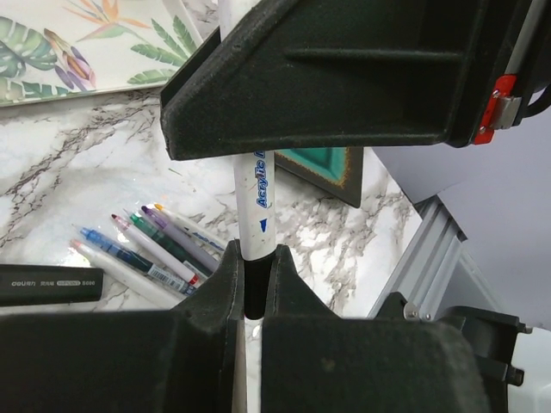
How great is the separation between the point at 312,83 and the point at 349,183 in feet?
1.125

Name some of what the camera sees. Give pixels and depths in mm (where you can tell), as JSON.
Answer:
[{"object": "white acrylic pen", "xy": [258, 186]}, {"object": "cap", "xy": [256, 278], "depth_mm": 122}]

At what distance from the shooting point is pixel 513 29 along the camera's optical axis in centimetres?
8.1

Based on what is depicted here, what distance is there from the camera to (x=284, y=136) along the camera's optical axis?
0.095 m

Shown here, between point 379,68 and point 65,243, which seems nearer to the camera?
point 379,68

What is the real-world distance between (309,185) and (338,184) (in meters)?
0.037

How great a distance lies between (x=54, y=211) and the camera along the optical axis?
25.1 centimetres

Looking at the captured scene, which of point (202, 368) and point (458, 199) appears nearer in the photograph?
point (202, 368)

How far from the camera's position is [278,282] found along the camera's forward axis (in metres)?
0.100

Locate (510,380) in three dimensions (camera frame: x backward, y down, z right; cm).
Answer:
(-23.3, 11.9, 16.2)

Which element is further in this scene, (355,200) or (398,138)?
(355,200)

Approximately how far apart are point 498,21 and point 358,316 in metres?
0.347

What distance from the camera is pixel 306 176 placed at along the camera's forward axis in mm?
385

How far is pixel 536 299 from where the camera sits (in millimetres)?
541

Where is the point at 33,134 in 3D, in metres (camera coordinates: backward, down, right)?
(-0.260, -0.059, -0.191)

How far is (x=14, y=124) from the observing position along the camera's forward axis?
255mm

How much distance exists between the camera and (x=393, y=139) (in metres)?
0.099

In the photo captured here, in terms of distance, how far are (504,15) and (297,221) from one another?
30.8cm
